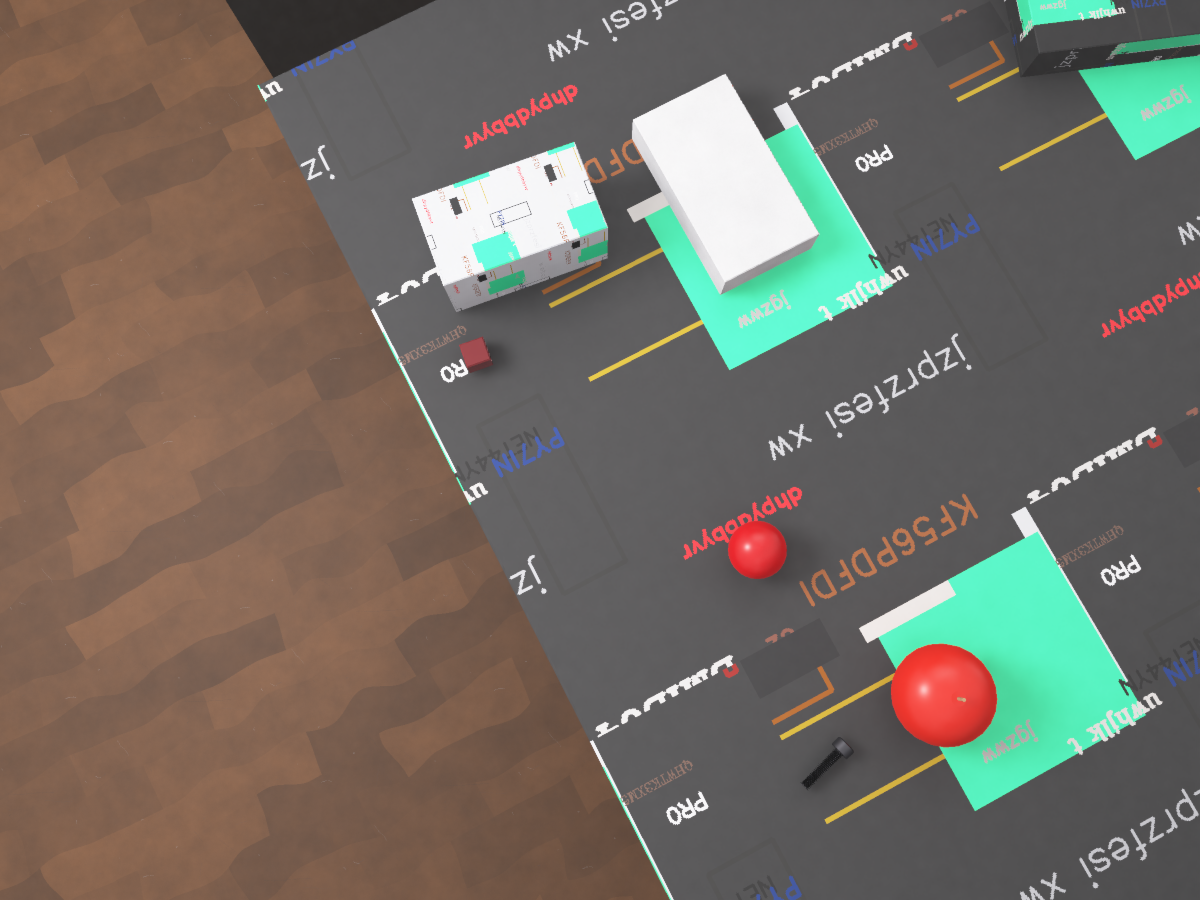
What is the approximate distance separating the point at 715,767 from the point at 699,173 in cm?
44.8

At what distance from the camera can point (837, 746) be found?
0.75 metres

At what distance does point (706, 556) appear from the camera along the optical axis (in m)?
0.79

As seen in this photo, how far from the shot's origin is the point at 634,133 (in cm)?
82.2

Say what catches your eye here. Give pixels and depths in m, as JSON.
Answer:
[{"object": "bolt", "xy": [829, 760], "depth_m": 0.754}, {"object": "ball", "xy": [757, 550], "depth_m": 0.745}]

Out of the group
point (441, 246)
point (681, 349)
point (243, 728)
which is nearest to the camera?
point (441, 246)

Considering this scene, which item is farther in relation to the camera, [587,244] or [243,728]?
[243,728]

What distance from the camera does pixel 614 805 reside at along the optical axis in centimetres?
136.3

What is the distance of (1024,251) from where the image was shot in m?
0.82

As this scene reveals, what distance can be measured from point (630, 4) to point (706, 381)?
0.32 metres

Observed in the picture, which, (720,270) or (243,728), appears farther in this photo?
(243,728)

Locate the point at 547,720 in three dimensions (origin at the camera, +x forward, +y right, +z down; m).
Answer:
(1.379, -0.070, 0.360)

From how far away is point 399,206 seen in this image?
0.83m

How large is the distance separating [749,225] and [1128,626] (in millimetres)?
415

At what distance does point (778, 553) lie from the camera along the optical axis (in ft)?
2.46

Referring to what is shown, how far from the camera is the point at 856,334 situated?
2.669 feet

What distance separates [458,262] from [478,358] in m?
0.08

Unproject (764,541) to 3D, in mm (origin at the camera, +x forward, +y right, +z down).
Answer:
(746, 118, 66)
